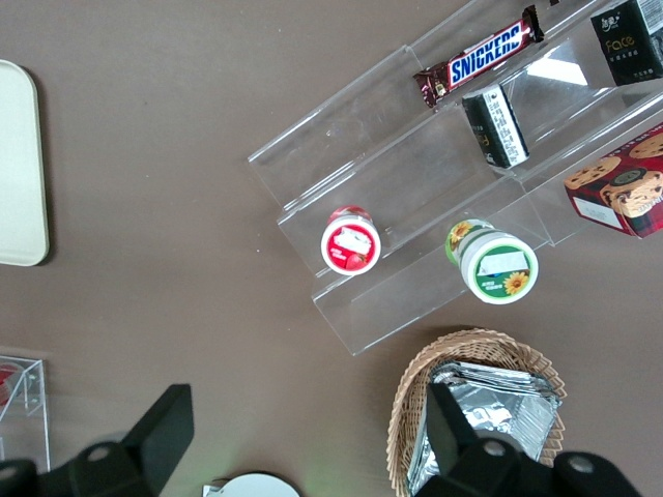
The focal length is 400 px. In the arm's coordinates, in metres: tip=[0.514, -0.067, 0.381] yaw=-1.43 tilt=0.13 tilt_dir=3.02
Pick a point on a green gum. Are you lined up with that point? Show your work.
Green gum: at (495, 267)
Spot straight below the gripper: (334, 246)
Offset right in the picture ≈ 0.126 m
Offset up in the picture ≈ -0.002 m
Picture right, in the arm's axes = (cos(yaw), sin(yaw)) = (cos(-1.43), sin(-1.43)) = (0.140, -0.990)
Picture up, in the arm's axes = (-sin(yaw), cos(yaw)) = (0.990, 0.140)
Move = offset right * picture right + offset up * picture up = 0.126 * (0.140, -0.990) + (-0.002) * (0.990, 0.140) = (0.016, -0.125) m
New position = tip + move = (0.514, -0.067) + (0.016, -0.125) = (0.530, -0.192) m
Distance to move = sqrt(0.016^2 + (-0.125)^2) = 0.126 m
Lined up (within 0.02 m)? 0.126 >= 0.02, so no
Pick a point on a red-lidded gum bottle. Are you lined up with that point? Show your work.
Red-lidded gum bottle: at (349, 241)
Spot straight below the gripper: (334, 246)
Offset right in the picture ≈ 0.014 m
Offset up in the picture ≈ 0.004 m
Picture right, in the arm's axes = (cos(yaw), sin(yaw)) = (cos(-1.43), sin(-1.43)) = (0.140, -0.990)
Picture up, in the arm's axes = (-sin(yaw), cos(yaw)) = (0.990, 0.140)
Move = offset right * picture right + offset up * picture up = 0.014 * (0.140, -0.990) + 0.004 * (0.990, 0.140) = (0.006, -0.013) m
New position = tip + move = (0.514, -0.067) + (0.006, -0.013) = (0.520, -0.080) m
Distance to move = sqrt(0.006^2 + (-0.013)^2) = 0.014 m
Lined up (within 0.02 m)? 0.014 < 0.02, so yes
